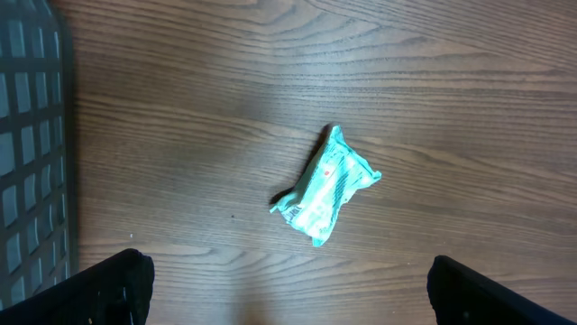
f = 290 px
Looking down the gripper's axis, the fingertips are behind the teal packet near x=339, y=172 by 8.1 in.
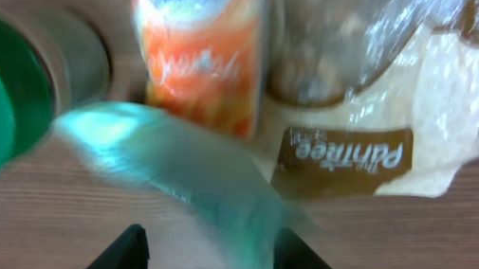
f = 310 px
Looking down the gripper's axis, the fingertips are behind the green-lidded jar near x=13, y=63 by 1.3 in.
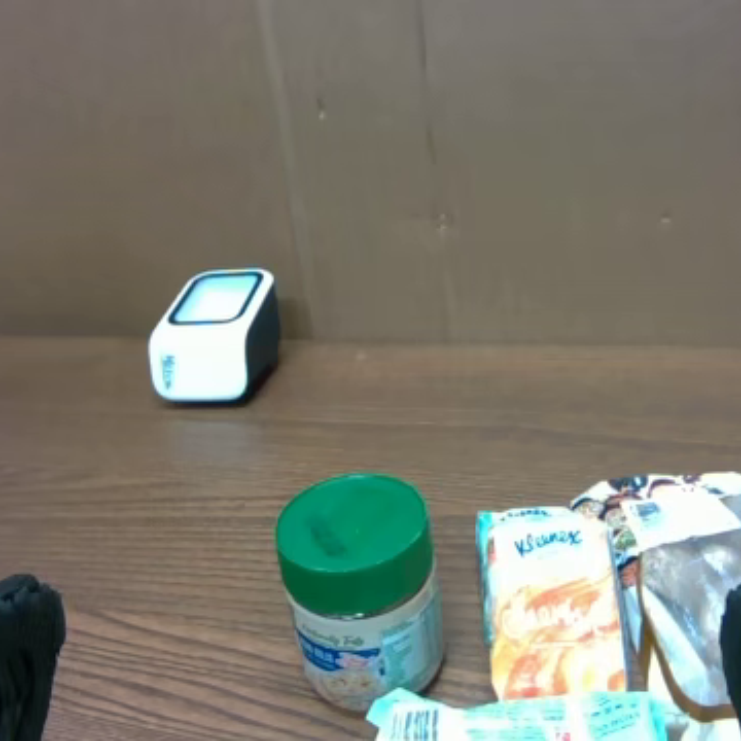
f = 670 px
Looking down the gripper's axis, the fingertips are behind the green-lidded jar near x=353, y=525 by 6.0 in.
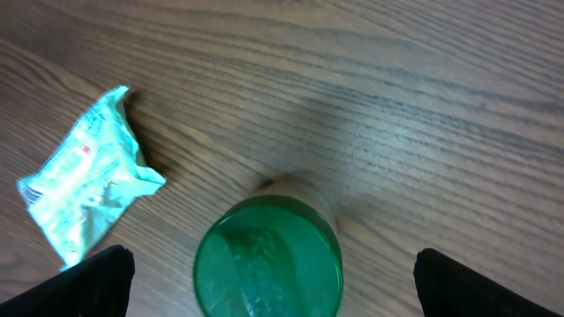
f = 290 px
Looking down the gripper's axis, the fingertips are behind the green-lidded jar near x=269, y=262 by 0.6 in.
